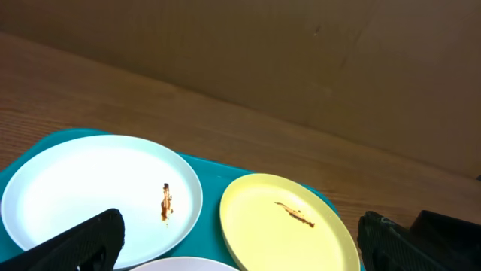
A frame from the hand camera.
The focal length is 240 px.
Query: Pick the one closer to the gripper's fingertips: the teal tray near 218,174 or the pale yellow-green plate near 274,243? Format: JSON
Result: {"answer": "pale yellow-green plate"}
Query: Ignoring left and right, is the back white plate near 98,173 up or down from the pale yellow-green plate near 274,243 in the picture? Format: JSON
Result: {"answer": "up"}
Query: To bring the back white plate near 98,173 to the pale yellow-green plate near 274,243, should the robot move it toward the left or the right side of the image? Format: JSON
Result: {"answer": "right"}
Query: Does the gripper overshoot the back white plate near 98,173 with its fingertips when it advances 30cm in its pointing direction? Format: JSON
Result: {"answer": true}
